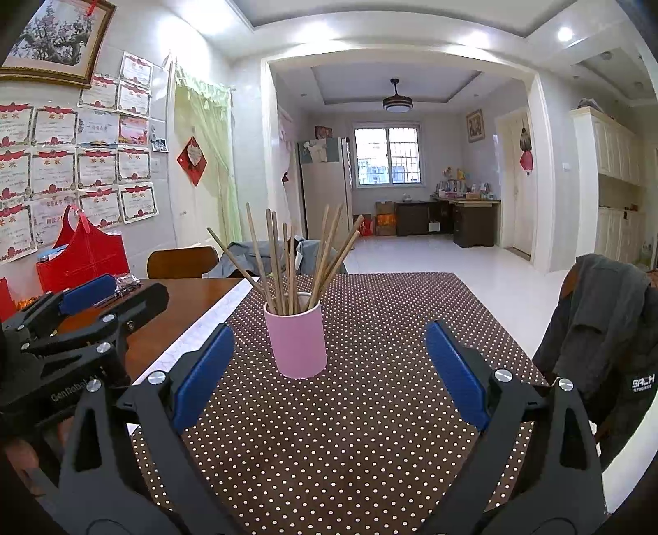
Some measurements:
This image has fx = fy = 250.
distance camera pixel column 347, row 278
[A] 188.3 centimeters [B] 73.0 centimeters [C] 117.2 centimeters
B
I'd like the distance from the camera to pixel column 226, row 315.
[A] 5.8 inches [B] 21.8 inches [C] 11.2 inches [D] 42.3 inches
B
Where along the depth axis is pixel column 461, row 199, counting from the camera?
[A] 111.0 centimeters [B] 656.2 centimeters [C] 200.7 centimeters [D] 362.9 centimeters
D
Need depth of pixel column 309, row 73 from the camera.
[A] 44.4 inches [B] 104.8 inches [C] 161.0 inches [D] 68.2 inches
B
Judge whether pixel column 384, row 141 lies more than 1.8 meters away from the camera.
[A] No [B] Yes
B
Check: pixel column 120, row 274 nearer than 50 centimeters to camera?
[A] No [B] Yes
A
